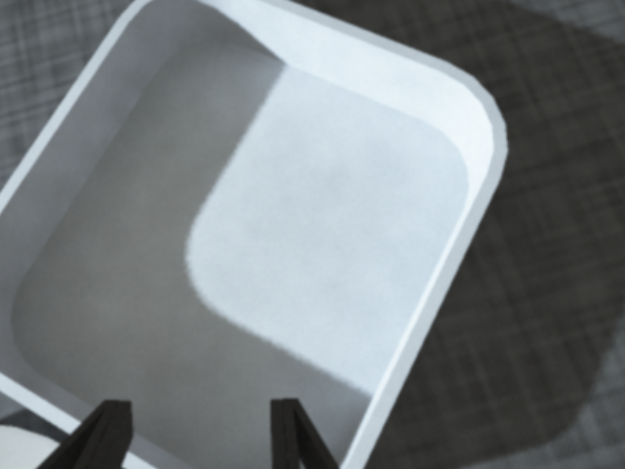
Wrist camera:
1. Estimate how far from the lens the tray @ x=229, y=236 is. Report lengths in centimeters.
Maybe 25.0 cm.
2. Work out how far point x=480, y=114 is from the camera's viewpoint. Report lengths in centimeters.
It's roughly 22.6 cm from the lens.
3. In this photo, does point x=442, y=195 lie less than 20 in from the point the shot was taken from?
yes
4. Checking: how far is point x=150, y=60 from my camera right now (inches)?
Point x=150, y=60 sits about 10.5 in away.
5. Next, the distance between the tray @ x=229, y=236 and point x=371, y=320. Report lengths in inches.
Approximately 2.7 in.
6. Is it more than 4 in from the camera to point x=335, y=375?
yes
